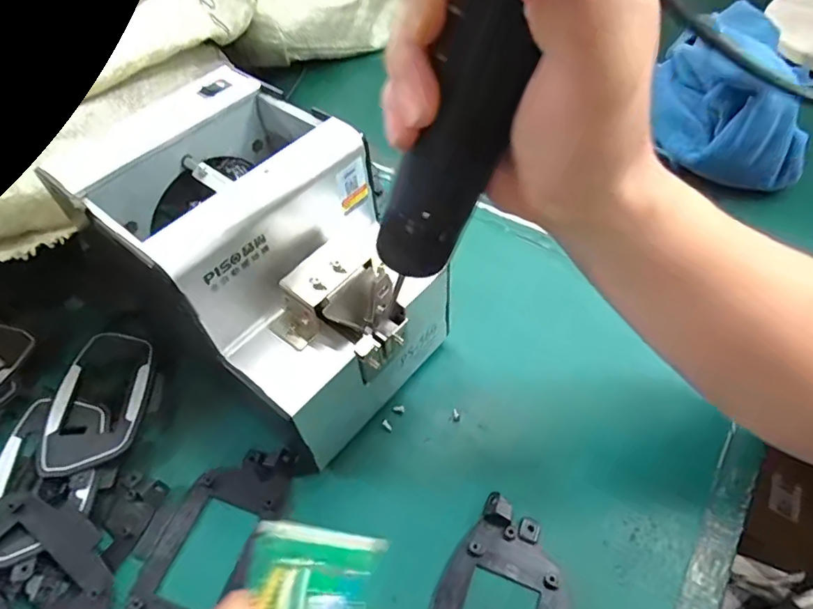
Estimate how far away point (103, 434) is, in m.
0.33
